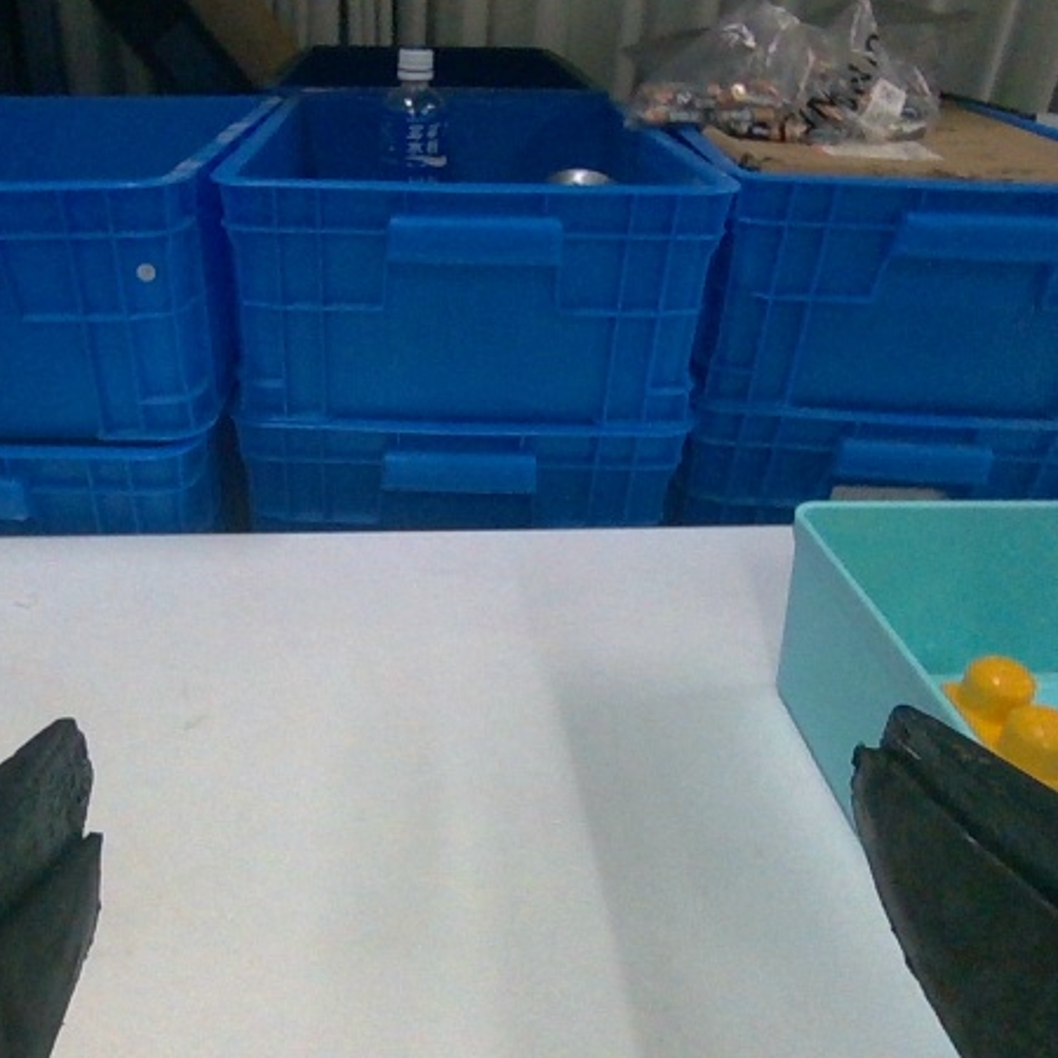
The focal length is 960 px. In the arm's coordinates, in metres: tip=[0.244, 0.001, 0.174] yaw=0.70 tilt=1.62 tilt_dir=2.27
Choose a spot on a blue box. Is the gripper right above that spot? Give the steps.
Blue box: pixel (828, 633)
Going straight down, the gripper lands: below the image
Error right in the image ≈ 0.178 m
Error up in the image ≈ 0.262 m
Image right, in the arm's axes = (cos(yaw), sin(yaw)) = (cos(0.70), sin(0.70)) = (0.765, 0.644)
Image up, in the arm's axes = (-sin(yaw), cos(yaw)) = (-0.644, 0.765)
Move = error right · image right + error up · image up = 0.178 · (0.765, 0.644) + 0.262 · (-0.644, 0.765) = (-0.033, 0.315) m
Goal = tip + move = (0.244, 0.001) + (-0.033, 0.315) = (0.211, 0.316) m
Distance to move = √((-0.033)² + 0.315²) = 0.317 m
Lined up (within 0.02 m)? 0.317 ≥ 0.02, so no
